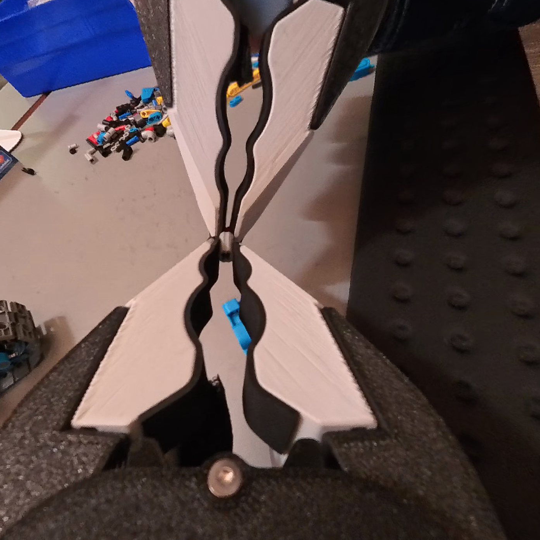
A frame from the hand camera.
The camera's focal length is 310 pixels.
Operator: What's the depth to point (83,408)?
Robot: Roughly 6.1cm.
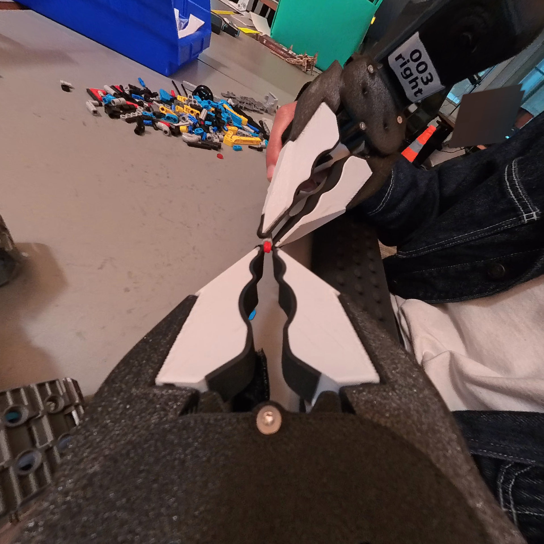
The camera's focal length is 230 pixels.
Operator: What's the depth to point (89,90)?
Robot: Roughly 28.1cm.
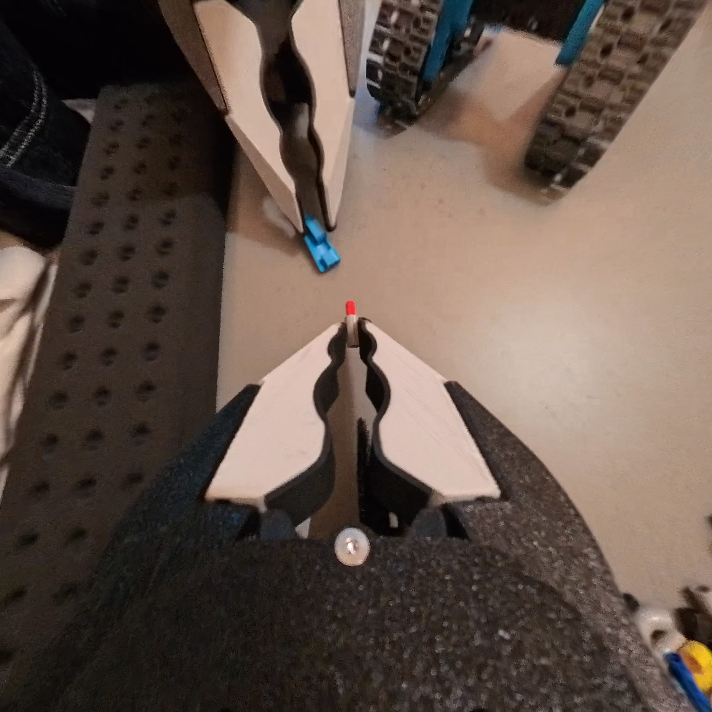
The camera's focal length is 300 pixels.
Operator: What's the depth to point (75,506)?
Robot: Roughly 13.8cm.
